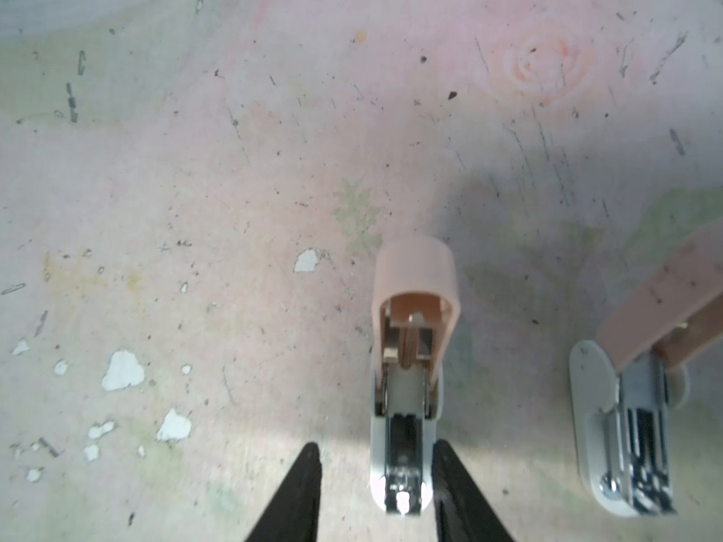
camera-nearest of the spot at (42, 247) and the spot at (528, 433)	The spot at (528, 433)
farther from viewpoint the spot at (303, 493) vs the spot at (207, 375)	The spot at (207, 375)
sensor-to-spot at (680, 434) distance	12.2 centimeters
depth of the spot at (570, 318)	13.1 centimeters
